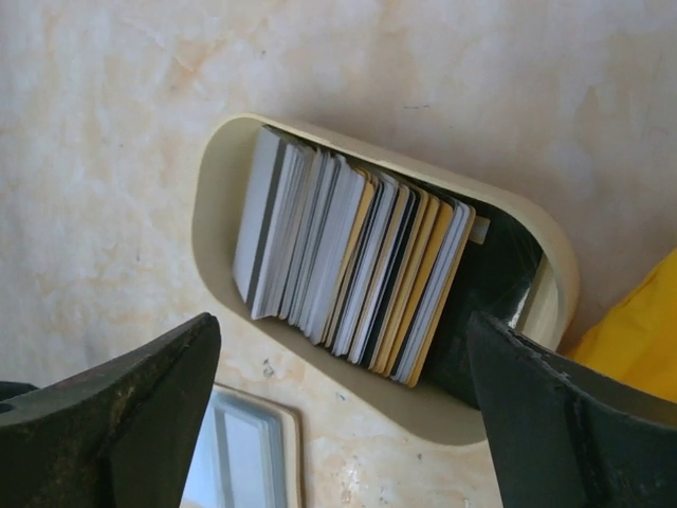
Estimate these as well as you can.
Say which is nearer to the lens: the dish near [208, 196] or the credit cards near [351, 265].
credit cards
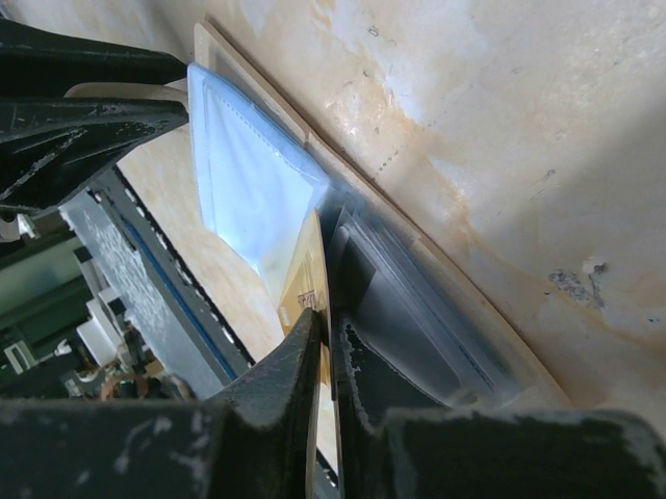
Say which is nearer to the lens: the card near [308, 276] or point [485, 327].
point [485, 327]
